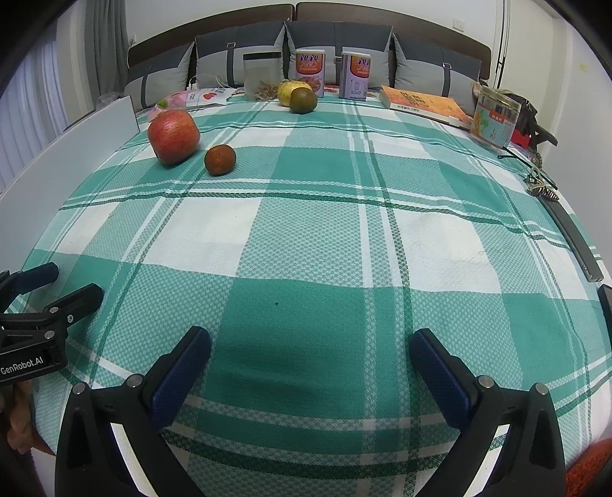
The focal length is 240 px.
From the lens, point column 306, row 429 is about 8.1 cm away.
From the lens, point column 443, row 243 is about 15.0 cm away.
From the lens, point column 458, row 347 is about 10.3 cm away.
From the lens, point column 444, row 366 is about 7.1 cm away.
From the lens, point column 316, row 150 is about 23.4 cm away.
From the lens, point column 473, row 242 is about 15.3 cm away.
